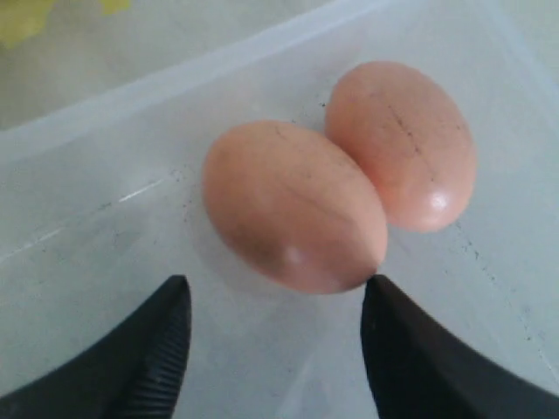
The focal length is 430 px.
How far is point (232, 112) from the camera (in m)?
0.16
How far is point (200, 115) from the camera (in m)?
0.15
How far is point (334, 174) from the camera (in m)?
0.12
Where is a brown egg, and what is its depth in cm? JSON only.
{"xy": [290, 202], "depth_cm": 11.0}
